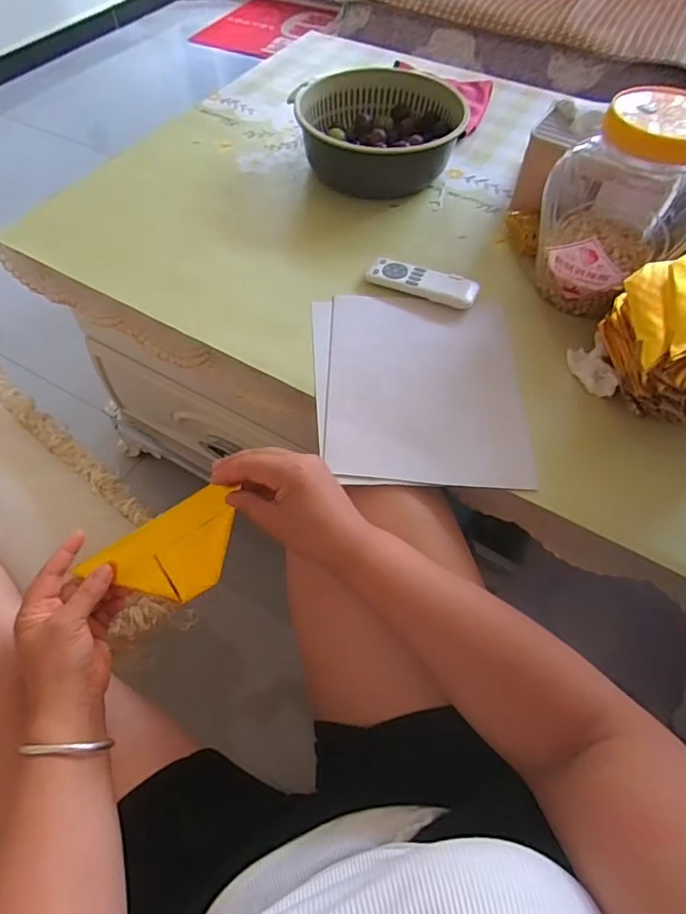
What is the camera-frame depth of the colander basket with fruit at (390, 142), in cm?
72.6
